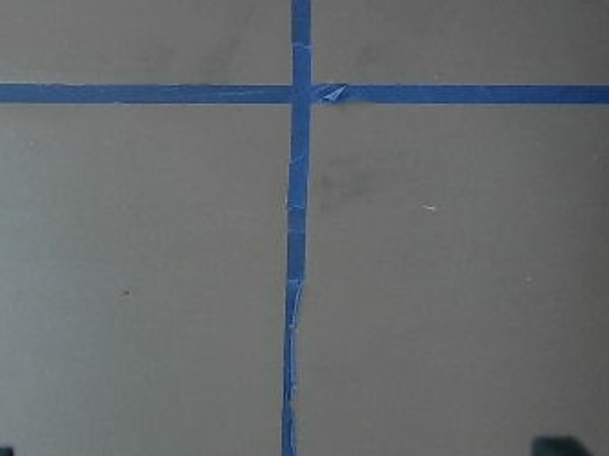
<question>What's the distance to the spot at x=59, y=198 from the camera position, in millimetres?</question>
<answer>436 millimetres, roughly.</answer>
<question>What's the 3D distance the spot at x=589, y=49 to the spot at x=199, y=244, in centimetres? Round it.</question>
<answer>Estimated: 23 centimetres.</answer>
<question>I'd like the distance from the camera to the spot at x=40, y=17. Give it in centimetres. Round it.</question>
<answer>41 centimetres, roughly.</answer>
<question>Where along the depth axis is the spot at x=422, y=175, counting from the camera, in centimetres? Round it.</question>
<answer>It's about 46 centimetres away.</answer>
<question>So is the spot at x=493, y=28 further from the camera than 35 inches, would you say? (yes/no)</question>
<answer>No</answer>
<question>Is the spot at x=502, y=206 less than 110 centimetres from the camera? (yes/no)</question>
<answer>Yes</answer>
